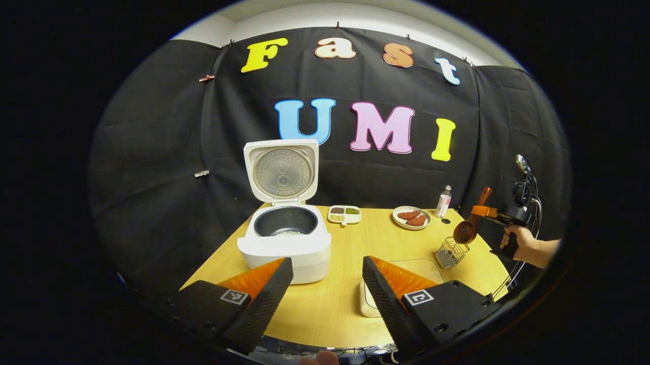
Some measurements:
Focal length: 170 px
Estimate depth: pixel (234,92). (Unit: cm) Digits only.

70.1

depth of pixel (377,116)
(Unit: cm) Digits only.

76.4

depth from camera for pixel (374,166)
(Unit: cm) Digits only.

86.0

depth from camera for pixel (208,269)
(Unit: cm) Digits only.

37.2

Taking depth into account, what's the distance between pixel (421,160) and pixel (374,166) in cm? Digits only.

28.4

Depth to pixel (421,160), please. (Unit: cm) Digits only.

80.0

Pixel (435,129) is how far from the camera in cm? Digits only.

71.8

